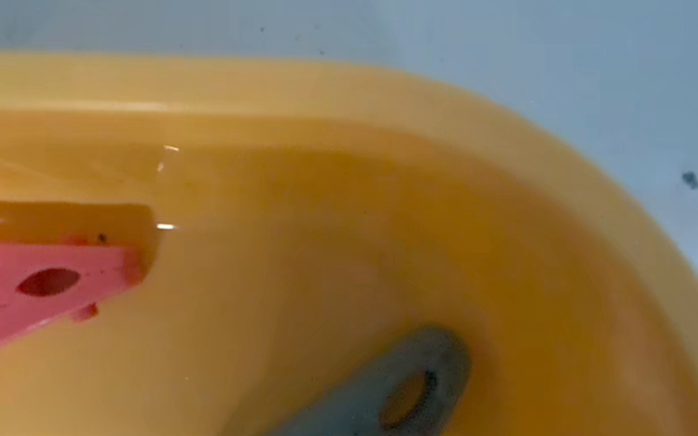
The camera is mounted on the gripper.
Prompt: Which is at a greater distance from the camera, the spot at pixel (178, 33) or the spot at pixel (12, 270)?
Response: spot at pixel (178, 33)

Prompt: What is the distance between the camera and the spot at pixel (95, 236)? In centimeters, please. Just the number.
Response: 10.9

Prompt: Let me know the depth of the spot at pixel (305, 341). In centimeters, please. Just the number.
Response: 11.8

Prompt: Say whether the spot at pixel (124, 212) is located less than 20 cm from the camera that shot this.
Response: yes

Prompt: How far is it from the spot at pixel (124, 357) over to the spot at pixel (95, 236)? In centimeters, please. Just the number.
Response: 2.4

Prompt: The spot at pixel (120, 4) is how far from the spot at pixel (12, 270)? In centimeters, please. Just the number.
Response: 5.8

